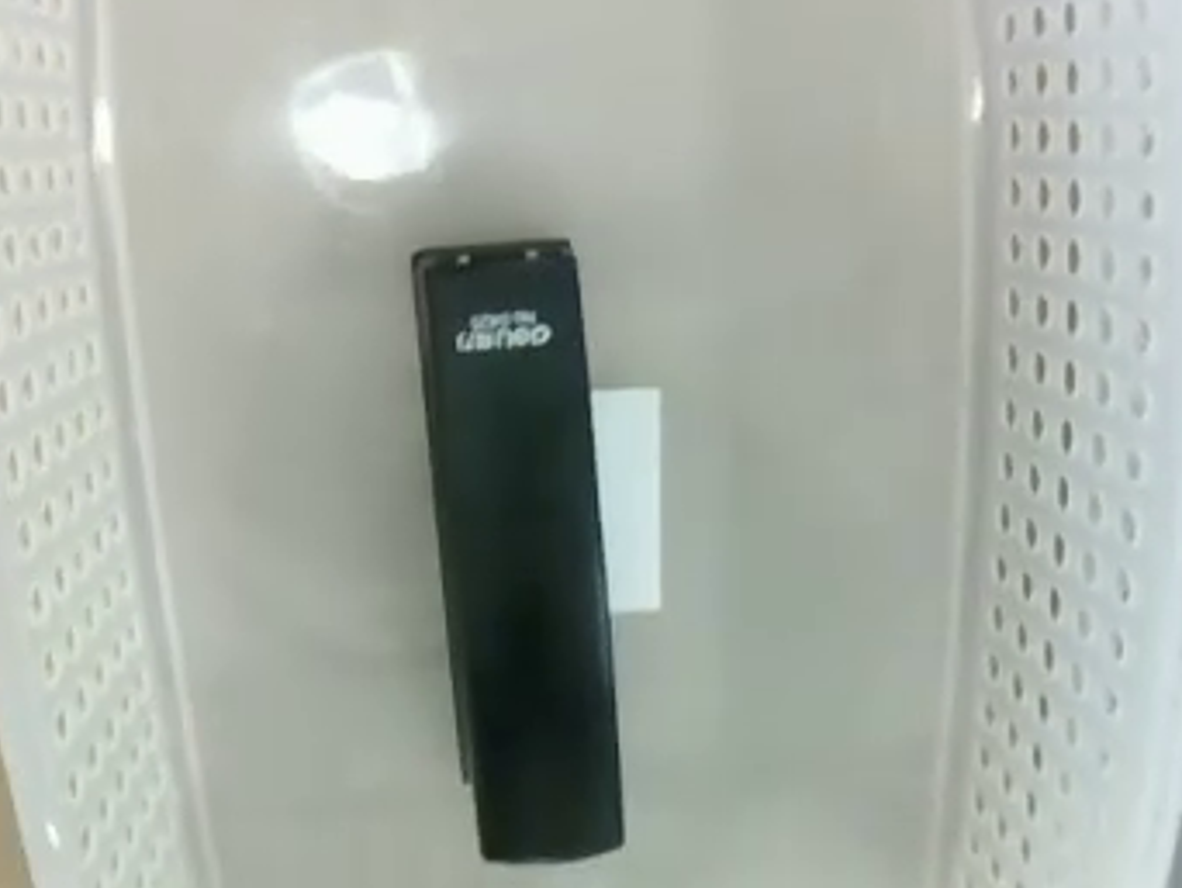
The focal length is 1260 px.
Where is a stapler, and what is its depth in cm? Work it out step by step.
Location: (516, 547)
Edge pixels: (493, 243), (548, 862)
Size in the image = sqrt((548 - 493)**2 + (862 - 243)**2) = 621 px
Physical size ~ 11.5 cm
Depth = focal length * physical size / size in the image = 1260 * 11.5 / 621 = 23.3 cm
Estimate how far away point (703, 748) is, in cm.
29.3
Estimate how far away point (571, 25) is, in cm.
23.6
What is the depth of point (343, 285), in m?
0.25
